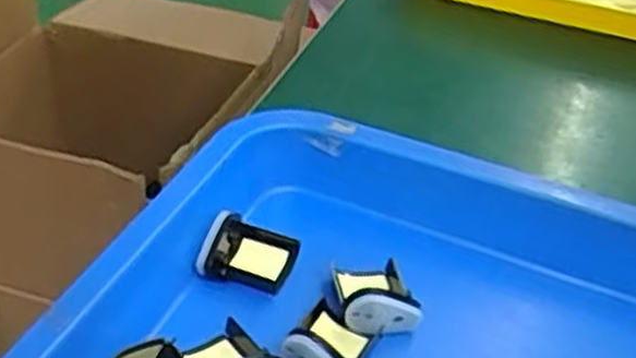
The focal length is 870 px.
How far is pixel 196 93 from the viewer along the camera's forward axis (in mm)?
1242

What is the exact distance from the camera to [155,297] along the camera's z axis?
16.36 inches

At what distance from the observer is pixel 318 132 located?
471 mm

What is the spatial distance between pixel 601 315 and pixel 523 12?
31.3 centimetres

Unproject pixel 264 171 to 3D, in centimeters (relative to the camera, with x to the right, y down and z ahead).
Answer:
(-2.9, -0.4, 46.7)

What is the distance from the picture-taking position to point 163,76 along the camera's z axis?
125.3cm

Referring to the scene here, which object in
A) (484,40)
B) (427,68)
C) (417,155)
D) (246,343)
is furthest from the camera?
(484,40)

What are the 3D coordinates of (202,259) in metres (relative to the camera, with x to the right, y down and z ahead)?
(-0.057, 0.039, 0.422)

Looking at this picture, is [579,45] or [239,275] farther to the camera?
[579,45]

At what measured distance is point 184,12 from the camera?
1.291m

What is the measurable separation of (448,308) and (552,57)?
11.47 inches

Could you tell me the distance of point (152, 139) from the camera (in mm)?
1287

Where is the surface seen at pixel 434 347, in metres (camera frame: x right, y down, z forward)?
(0.054, 0.078, 0.409)

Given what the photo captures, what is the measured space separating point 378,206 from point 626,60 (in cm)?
28.9

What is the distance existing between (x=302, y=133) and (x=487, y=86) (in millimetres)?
169

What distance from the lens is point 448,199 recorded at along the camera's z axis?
0.456m

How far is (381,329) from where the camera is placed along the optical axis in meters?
0.397

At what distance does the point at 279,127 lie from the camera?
1.543 ft

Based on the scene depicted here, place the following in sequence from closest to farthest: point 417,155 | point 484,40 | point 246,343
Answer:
1. point 246,343
2. point 417,155
3. point 484,40

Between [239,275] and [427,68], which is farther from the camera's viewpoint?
[427,68]

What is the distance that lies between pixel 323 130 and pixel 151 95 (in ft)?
2.756

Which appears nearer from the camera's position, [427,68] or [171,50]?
[427,68]

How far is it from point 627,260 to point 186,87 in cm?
90.2
